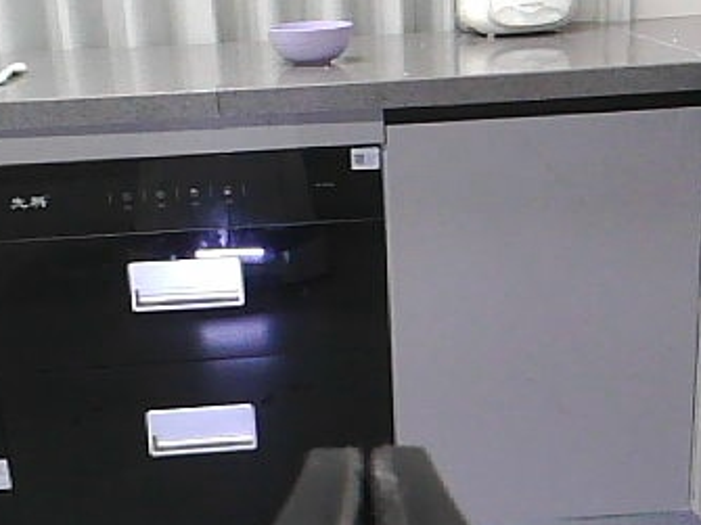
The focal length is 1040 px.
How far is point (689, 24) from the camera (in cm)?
185.9
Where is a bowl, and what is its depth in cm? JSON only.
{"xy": [302, 40], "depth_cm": 155.3}
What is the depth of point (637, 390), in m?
1.587
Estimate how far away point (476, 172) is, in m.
1.460
